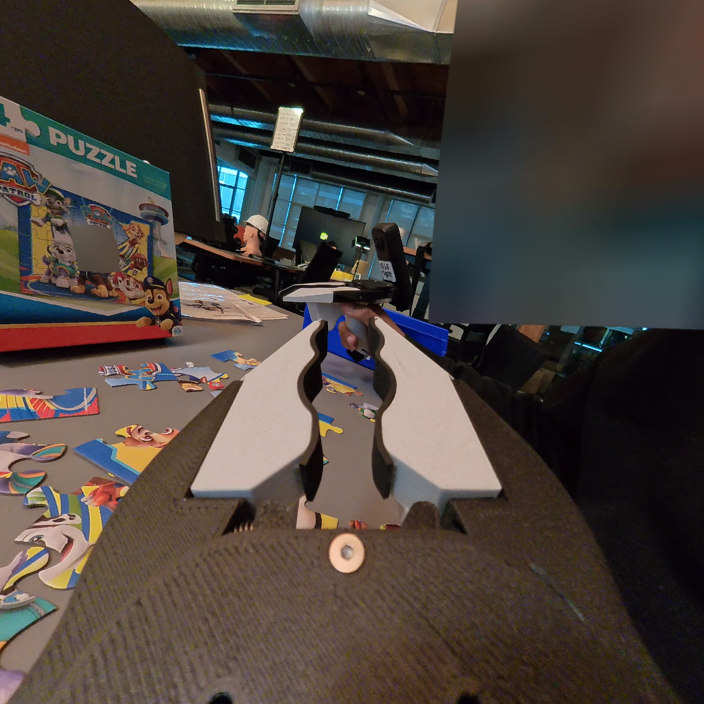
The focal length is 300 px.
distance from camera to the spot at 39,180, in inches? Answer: 10.5 in
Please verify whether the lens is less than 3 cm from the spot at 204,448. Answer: no
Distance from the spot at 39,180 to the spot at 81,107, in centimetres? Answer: 15.5 cm
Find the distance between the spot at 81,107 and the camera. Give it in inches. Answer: 13.6 in
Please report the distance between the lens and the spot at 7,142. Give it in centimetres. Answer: 24.8 cm
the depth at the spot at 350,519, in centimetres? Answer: 21.3 cm
